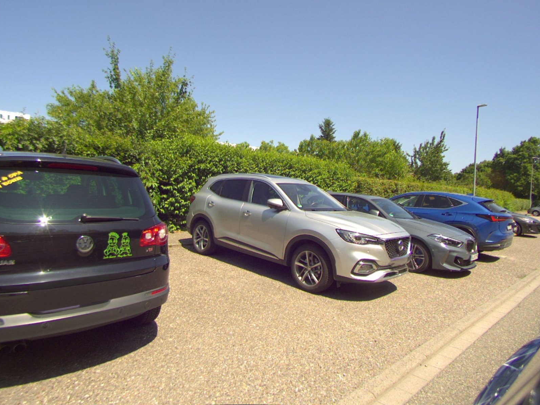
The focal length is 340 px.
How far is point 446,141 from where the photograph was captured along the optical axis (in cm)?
2920

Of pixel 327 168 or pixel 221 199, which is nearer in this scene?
pixel 221 199

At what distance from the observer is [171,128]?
396 inches

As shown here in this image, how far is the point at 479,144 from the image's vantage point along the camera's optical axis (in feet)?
88.2

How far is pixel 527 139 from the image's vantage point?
7483cm

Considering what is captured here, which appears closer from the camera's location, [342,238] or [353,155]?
[342,238]

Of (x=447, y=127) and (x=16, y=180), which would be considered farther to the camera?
(x=447, y=127)

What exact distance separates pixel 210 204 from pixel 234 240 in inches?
36.6

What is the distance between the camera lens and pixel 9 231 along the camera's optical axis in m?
2.08

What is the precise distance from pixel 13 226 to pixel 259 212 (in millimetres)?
3972

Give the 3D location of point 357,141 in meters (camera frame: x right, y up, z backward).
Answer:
(4.61, 3.11, -18.15)

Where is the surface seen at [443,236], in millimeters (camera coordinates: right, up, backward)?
(3260, -617, -6608)

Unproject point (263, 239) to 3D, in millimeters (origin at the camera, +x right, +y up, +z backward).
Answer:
(-116, -590, -5604)

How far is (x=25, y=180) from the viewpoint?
7.40ft

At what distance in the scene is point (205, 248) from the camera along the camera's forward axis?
6.68 m

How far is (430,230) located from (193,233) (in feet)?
15.6

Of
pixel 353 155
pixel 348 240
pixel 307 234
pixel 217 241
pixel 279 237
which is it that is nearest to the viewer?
pixel 348 240

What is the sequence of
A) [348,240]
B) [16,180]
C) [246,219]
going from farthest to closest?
[246,219] > [348,240] > [16,180]

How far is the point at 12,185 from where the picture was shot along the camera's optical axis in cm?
220

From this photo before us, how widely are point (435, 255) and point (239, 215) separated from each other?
3.77 metres

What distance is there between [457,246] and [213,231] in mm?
4616

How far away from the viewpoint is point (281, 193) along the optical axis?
556 cm

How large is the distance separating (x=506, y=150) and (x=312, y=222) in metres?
88.5
